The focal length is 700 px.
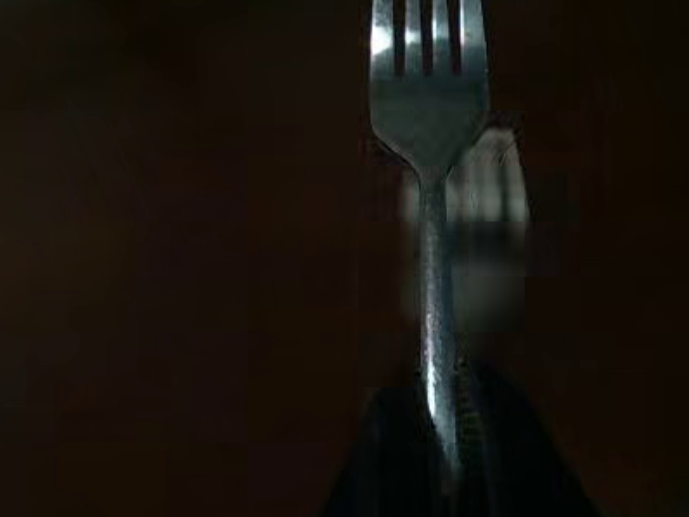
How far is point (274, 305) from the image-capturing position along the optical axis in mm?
216

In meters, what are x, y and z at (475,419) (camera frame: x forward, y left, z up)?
(0.090, -0.017, -0.021)

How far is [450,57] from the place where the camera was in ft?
0.442

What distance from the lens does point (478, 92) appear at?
130 mm

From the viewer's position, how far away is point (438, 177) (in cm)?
12.1

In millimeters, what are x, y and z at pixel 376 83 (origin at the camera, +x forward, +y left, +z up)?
(136, -6, 33)

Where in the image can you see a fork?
(428, 82)

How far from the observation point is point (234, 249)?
243mm

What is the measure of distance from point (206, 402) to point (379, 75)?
11.2 centimetres

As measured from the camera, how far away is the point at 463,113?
12.7cm

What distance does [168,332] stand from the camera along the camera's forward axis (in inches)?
9.12

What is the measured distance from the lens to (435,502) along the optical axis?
0.075 meters
